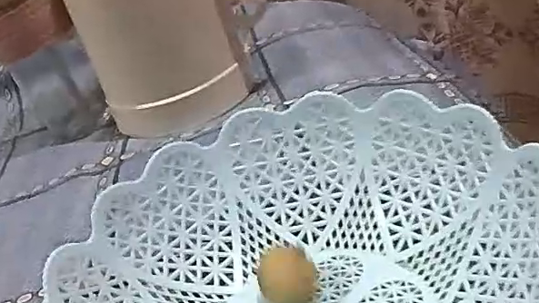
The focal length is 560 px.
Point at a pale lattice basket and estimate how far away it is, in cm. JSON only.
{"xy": [466, 183], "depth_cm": 23.9}
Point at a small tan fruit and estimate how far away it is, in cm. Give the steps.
Location: (286, 276)
Opposite edges: (257, 279), (317, 276)
Size in pixels = √((317 − 257)² + (279 − 276)²) = 60 px
Actual size ≈ 2.6 cm
Distance from the camera = focal length × actual size ÷ size in pixels = 560 × 2.6 ÷ 60 = 24.3 cm
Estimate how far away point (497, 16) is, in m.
0.661
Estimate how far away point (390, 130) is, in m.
0.265
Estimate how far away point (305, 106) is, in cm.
27.6
